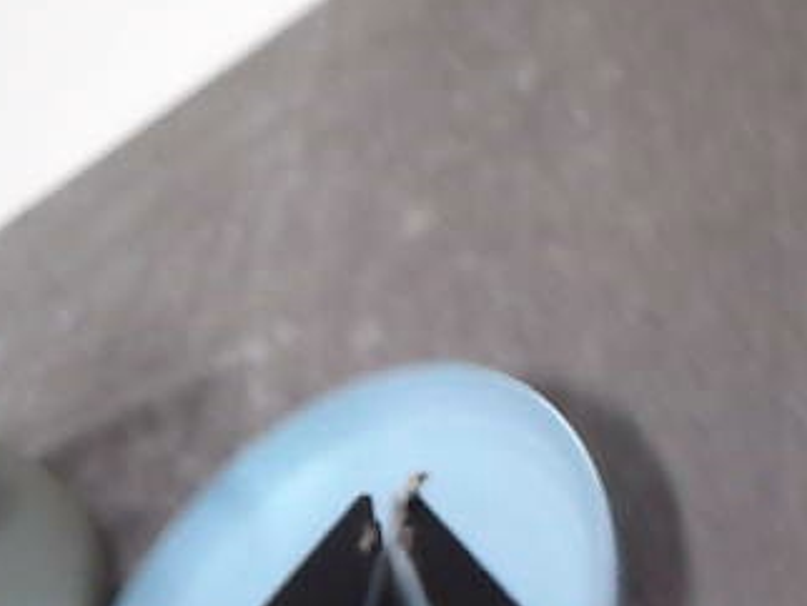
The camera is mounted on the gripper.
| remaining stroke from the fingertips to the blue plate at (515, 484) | 179mm |
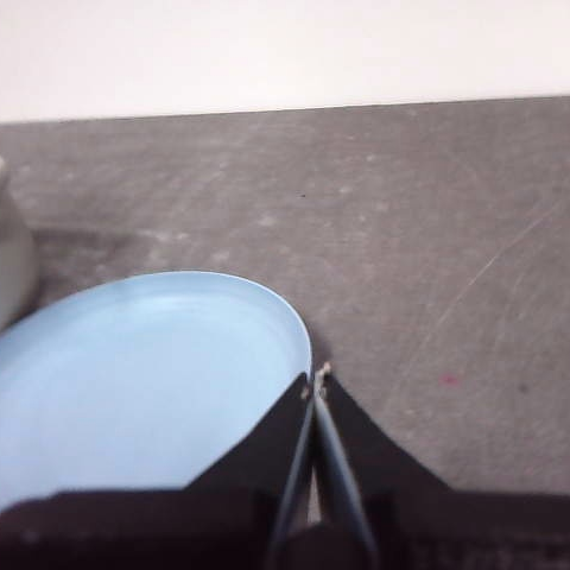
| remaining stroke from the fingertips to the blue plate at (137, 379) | 157mm |
